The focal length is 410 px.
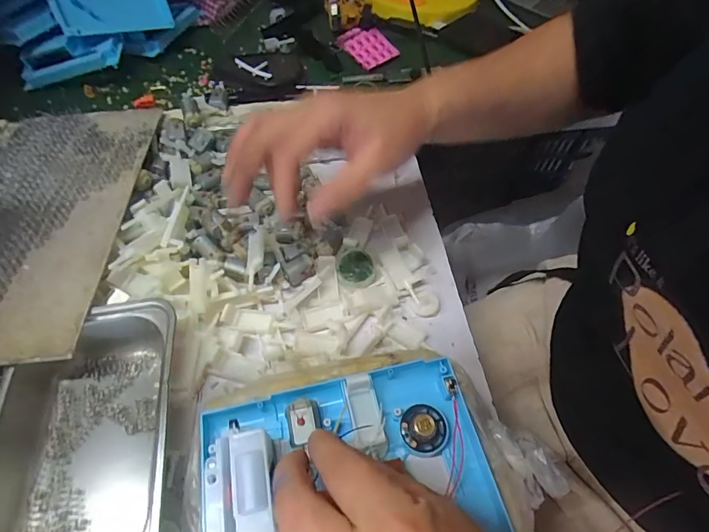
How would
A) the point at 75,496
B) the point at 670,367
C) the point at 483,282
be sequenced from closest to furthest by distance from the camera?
the point at 670,367
the point at 75,496
the point at 483,282

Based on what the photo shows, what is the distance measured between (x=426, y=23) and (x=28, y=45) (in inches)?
20.35

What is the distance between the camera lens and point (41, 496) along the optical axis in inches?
10.23

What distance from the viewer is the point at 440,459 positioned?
25.2cm

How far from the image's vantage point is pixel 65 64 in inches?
19.26

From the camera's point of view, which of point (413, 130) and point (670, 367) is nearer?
point (670, 367)

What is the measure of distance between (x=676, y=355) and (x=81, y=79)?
0.64 metres

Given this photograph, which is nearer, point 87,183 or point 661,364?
point 661,364

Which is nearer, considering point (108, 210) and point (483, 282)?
point (108, 210)

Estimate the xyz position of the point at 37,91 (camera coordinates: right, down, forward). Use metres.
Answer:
(-0.393, -0.216, 0.507)

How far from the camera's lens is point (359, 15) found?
58.8cm

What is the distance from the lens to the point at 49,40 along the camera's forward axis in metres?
0.48

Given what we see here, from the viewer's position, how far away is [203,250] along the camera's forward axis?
0.35m

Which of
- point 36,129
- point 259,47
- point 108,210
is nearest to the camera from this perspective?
point 108,210

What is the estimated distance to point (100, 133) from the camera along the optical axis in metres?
0.42

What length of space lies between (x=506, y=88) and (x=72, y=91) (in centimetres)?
51.6

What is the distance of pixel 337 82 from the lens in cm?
53.1

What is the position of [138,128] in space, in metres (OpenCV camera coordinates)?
(-0.222, -0.141, 0.419)

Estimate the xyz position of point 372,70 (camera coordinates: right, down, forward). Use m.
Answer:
(0.024, -0.257, 0.537)

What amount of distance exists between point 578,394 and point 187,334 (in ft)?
1.18

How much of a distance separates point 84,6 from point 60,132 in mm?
178

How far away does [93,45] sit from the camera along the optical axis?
1.589 feet

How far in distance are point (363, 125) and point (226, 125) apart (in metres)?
0.25
